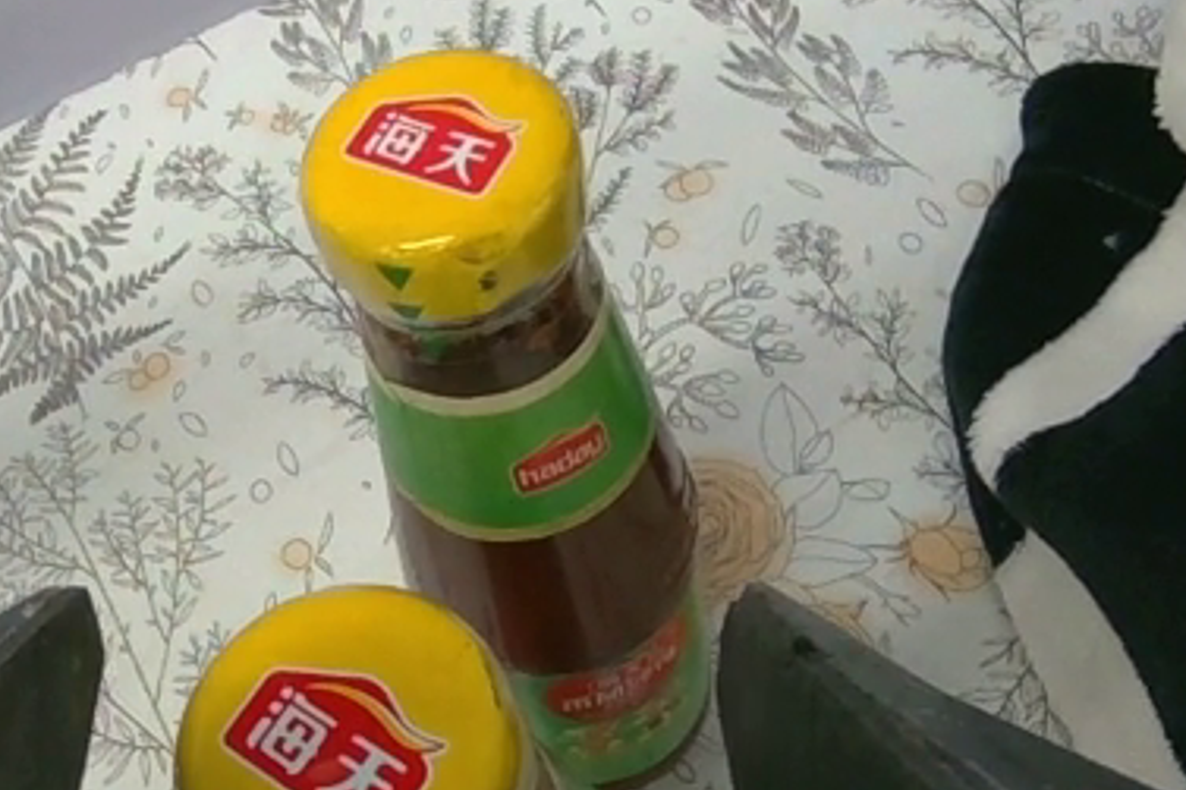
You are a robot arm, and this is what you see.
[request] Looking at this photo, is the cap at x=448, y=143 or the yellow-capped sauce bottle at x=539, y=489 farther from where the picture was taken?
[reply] the yellow-capped sauce bottle
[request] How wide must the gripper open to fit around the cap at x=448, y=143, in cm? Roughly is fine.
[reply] approx. 3cm
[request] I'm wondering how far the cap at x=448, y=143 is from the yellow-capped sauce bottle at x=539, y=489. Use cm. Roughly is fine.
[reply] approx. 6cm
